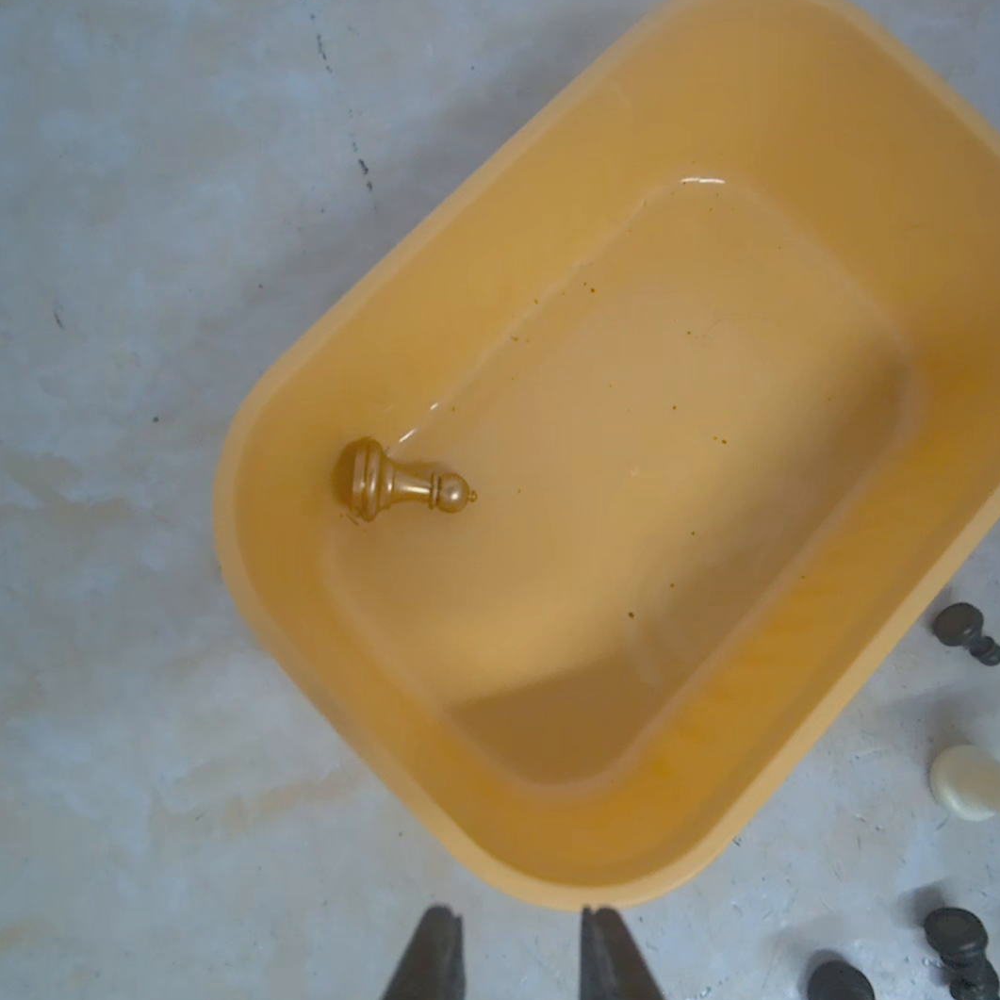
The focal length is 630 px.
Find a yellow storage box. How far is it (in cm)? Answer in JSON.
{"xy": [997, 267], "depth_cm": 19.8}
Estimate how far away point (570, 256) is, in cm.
23.7
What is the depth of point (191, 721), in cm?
21.4
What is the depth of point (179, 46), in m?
0.250
